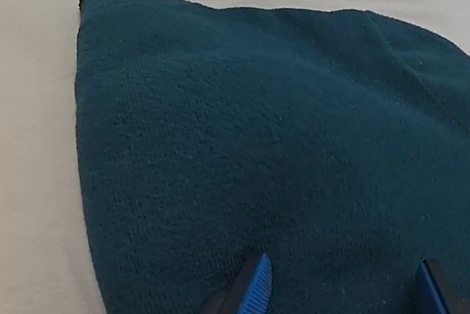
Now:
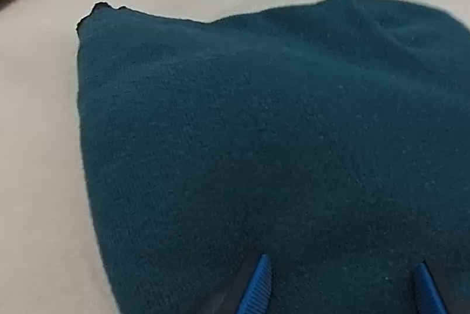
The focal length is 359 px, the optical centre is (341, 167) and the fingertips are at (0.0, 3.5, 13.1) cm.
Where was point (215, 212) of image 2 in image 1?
[223, 225]
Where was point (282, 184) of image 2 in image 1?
[290, 202]
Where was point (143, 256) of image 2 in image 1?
[146, 265]
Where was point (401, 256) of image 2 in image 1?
[397, 283]
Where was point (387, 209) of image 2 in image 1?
[388, 238]
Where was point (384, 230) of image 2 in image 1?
[383, 259]
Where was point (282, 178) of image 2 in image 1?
[291, 196]
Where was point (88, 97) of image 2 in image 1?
[92, 82]
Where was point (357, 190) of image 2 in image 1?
[362, 217]
